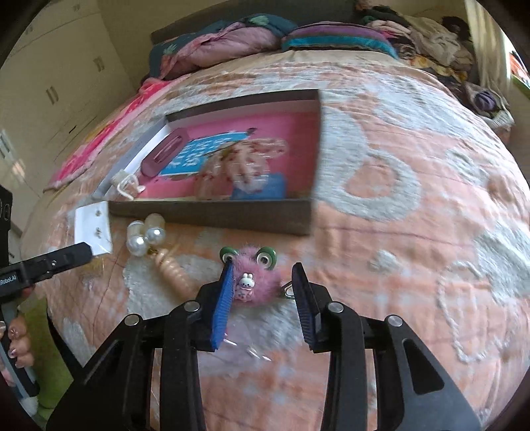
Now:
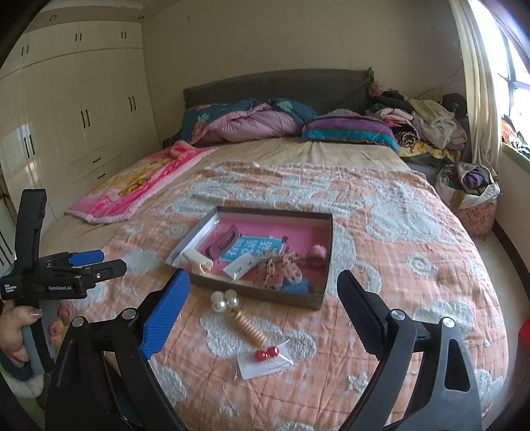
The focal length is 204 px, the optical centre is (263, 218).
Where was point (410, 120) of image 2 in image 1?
[407, 33]
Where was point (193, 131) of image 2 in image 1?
[161, 65]
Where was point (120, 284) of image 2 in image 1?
[65, 242]
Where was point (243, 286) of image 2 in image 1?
[167, 204]
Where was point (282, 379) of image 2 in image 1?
[238, 386]
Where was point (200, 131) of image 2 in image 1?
[168, 63]
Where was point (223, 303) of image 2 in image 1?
[140, 240]
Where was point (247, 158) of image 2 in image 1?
[218, 72]
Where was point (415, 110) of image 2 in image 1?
[412, 25]
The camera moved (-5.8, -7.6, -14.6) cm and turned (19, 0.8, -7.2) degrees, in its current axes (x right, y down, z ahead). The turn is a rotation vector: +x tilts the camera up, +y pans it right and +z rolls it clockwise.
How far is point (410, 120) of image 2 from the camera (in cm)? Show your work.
In image 1: (407, 33)
Lens distortion: too large to triangulate
Estimated depth ≈ 118.2 cm
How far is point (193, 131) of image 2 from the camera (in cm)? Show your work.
In image 1: (161, 65)
Lens distortion: too large to triangulate
Estimated depth ≈ 133.6 cm
